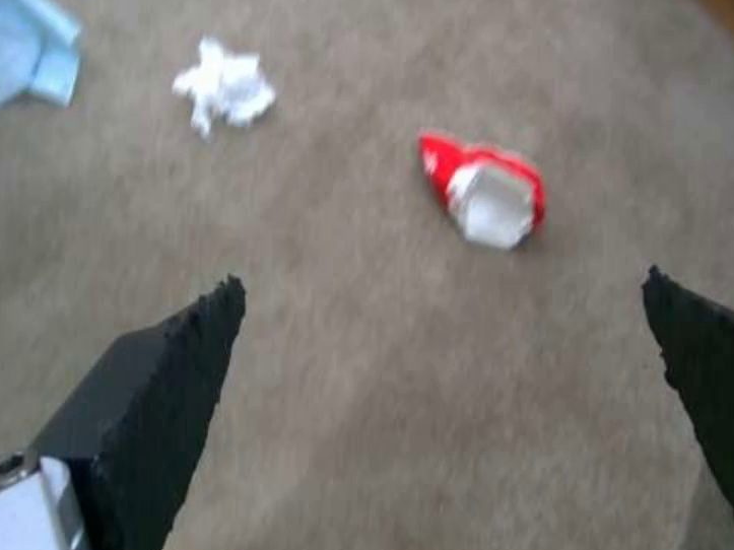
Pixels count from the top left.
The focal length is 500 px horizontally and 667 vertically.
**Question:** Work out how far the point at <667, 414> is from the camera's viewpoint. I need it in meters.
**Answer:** 0.542

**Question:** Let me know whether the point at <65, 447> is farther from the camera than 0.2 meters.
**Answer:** No.

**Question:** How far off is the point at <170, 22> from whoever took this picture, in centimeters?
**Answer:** 61.4

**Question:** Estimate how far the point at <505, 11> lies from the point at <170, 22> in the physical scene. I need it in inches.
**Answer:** 19.6

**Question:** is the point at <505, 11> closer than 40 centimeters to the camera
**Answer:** No.

